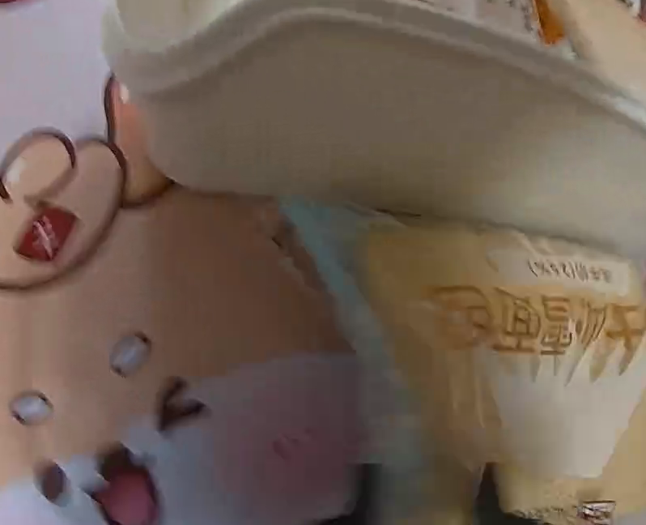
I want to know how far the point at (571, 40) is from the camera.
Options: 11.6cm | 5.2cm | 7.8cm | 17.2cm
17.2cm
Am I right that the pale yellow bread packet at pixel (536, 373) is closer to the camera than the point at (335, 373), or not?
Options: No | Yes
Yes
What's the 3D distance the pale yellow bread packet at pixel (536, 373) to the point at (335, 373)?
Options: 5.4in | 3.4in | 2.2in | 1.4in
2.2in
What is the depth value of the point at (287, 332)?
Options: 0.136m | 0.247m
0.136m
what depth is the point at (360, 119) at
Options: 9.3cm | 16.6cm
9.3cm
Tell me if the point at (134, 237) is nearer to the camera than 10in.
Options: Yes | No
Yes
